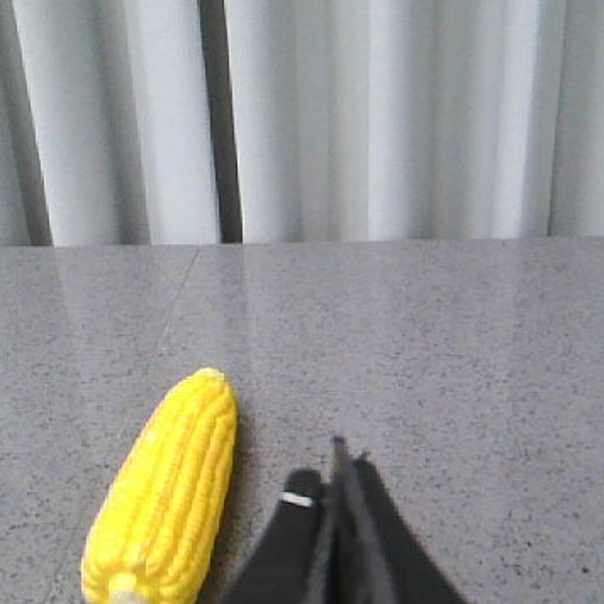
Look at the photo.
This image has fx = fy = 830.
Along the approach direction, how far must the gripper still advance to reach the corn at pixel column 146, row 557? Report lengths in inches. about 6.8 inches
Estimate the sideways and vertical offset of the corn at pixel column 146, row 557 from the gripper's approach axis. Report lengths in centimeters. 7.2 centimeters left, 13.7 centimeters down
